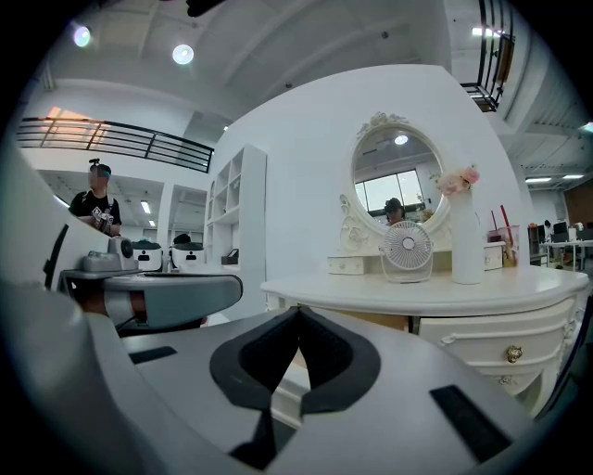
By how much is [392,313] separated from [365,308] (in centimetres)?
5.7

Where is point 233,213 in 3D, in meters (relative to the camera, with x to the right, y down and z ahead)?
(-0.583, -0.209, 1.206)

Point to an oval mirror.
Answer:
(397, 186)

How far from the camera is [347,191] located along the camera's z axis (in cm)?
70.5

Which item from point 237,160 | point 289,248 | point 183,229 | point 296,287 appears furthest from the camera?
point 183,229

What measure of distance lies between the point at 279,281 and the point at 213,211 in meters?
1.375

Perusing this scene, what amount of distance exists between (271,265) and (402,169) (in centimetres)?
108.3

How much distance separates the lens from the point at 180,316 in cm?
6.9

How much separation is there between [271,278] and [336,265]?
668mm

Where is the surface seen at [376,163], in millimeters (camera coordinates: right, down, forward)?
(422, -390, 641)

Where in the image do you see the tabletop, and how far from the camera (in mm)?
(417, 289), 269 mm

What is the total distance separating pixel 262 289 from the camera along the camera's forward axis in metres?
0.472

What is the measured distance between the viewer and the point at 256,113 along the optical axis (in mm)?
1580

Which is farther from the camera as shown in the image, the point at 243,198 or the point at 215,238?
the point at 215,238

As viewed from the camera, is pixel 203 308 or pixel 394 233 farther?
pixel 394 233

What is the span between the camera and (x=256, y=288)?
1087 millimetres

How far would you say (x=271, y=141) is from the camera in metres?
1.236

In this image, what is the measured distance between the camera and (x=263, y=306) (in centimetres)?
111.3

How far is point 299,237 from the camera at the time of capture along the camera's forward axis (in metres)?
0.936
